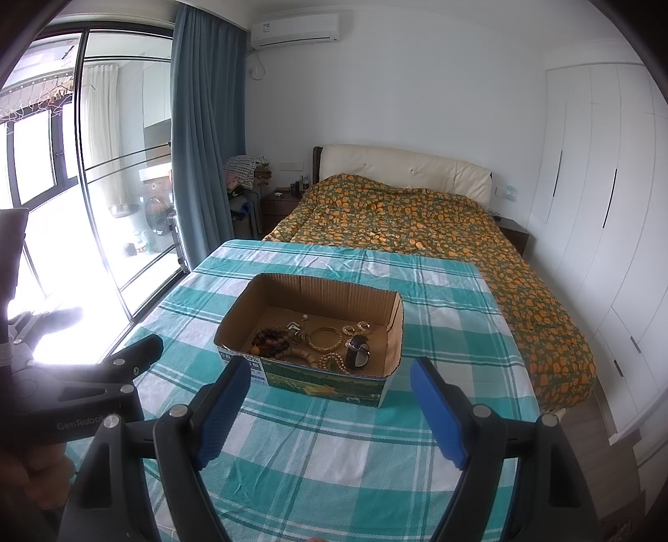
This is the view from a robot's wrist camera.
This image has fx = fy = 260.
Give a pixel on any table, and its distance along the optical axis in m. [334, 459], 0.303 metres
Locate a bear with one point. The camera can't see the bear from here.
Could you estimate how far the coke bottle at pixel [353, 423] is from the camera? I don't see the coke bottle anywhere in the frame.
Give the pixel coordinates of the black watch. [358, 350]
